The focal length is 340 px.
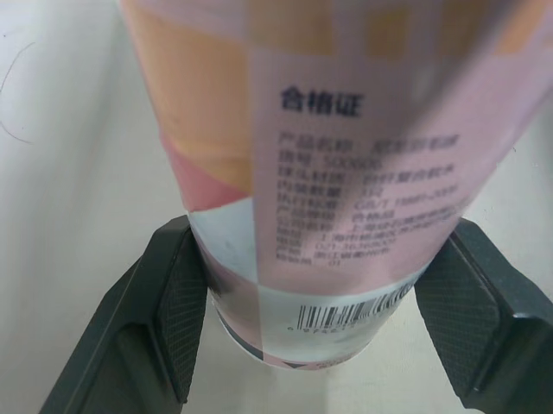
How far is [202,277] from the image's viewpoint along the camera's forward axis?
7.8 cm

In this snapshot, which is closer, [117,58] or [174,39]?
[174,39]

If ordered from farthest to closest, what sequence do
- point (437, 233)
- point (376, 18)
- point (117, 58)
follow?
point (117, 58), point (437, 233), point (376, 18)

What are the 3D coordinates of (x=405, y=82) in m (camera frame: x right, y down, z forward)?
(0.016, -0.015, 0.042)

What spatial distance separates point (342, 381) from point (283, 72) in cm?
9.5

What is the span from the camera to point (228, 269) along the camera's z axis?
0.203 ft

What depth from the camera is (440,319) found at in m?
0.071

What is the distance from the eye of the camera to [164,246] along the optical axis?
0.068 m

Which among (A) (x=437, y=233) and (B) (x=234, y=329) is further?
(B) (x=234, y=329)

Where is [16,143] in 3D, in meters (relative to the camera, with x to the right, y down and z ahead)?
(-0.119, -0.028, 0.153)

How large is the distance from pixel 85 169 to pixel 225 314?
103 mm

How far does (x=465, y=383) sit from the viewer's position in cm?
6.5

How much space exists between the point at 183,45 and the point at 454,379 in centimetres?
7.8

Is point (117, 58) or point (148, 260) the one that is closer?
point (148, 260)

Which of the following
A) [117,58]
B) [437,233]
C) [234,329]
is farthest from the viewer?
[117,58]

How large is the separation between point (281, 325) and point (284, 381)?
0.045 m

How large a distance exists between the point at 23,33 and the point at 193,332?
7.88 inches

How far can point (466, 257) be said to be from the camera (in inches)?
2.51

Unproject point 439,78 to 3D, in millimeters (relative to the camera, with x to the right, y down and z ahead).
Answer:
(20, -16, 42)

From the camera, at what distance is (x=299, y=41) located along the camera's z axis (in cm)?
3.9

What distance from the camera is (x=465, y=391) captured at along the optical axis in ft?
0.213

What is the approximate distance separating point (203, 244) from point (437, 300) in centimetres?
5.0

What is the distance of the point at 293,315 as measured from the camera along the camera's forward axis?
0.064 meters
